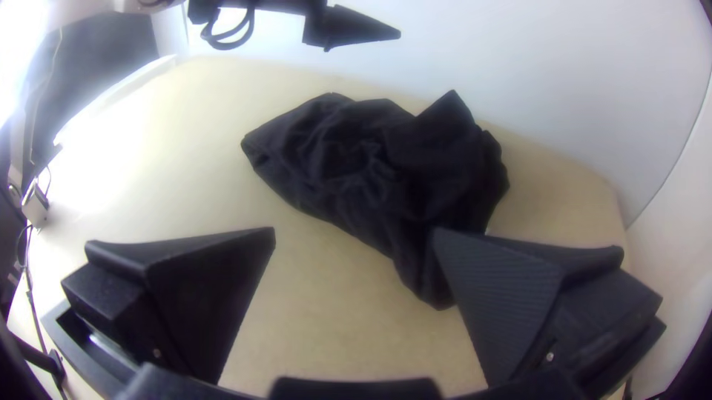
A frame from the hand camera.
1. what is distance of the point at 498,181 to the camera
roughly 288 mm
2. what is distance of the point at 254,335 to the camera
roughly 167 mm
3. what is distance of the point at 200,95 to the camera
roughly 469 mm
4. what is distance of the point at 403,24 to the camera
roughly 483 mm
